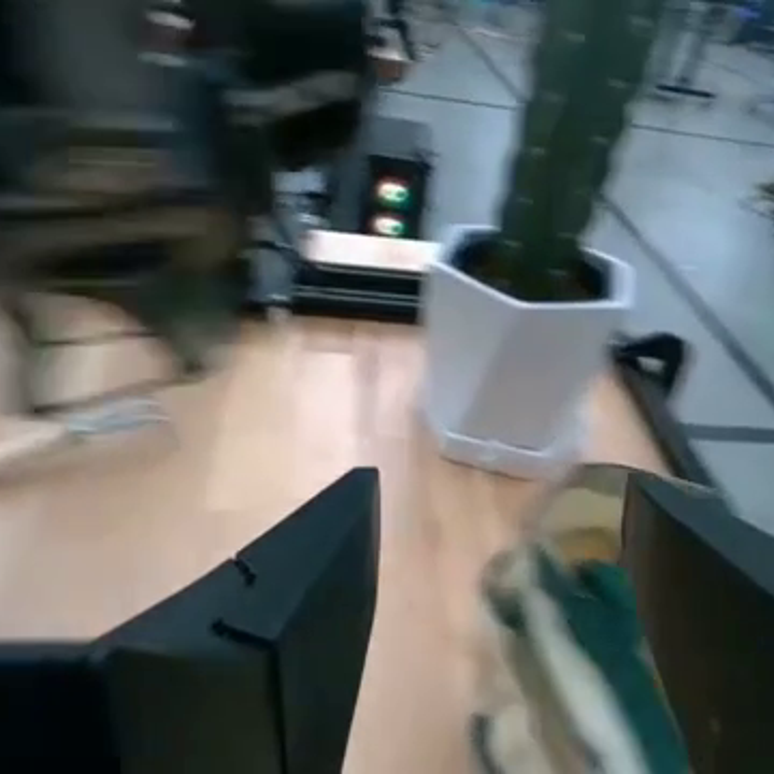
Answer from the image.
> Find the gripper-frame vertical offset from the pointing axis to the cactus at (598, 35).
The gripper should go 4.0 inches up.
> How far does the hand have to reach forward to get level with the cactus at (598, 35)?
About 12.6 inches along the axis.
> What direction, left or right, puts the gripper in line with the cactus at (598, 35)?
It's right for the cactus at (598, 35).
